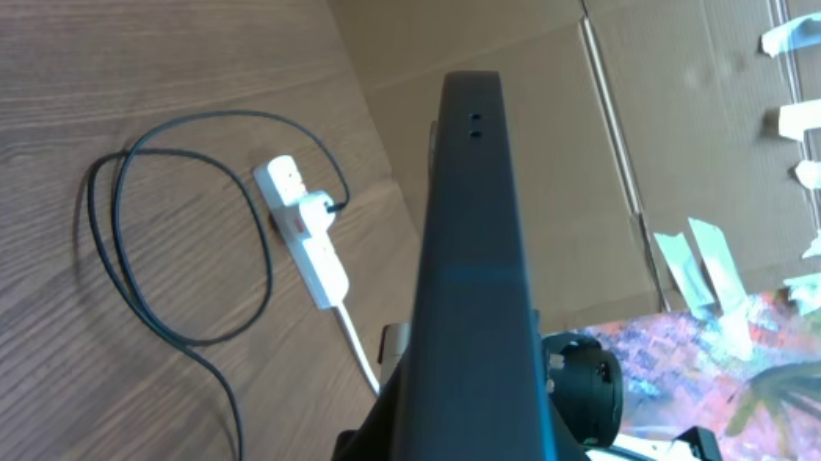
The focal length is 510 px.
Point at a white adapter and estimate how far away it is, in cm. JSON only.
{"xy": [304, 220], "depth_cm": 61.5}
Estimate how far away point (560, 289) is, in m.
1.032
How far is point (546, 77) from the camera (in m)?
0.920
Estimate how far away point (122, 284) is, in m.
0.426
